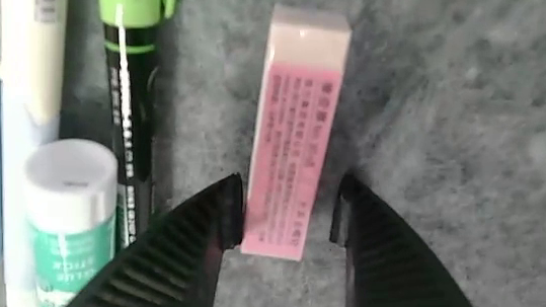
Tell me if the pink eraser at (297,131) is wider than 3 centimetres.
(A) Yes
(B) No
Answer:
B
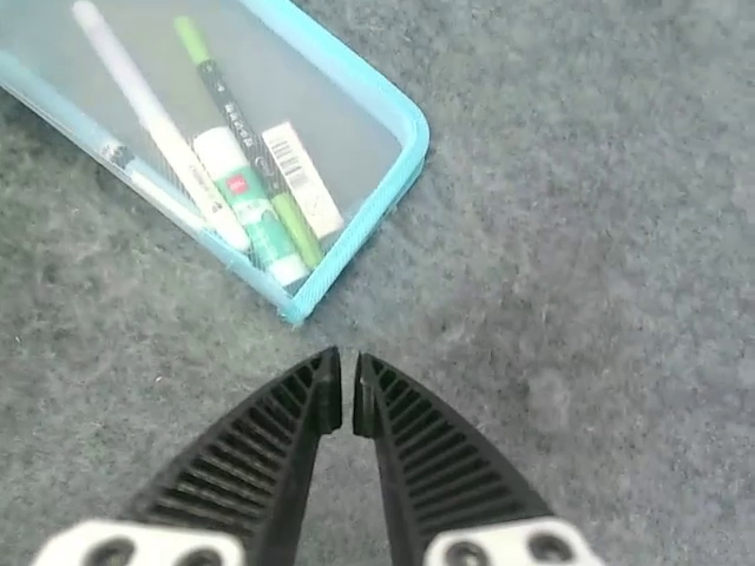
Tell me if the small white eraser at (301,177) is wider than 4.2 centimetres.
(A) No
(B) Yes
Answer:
A
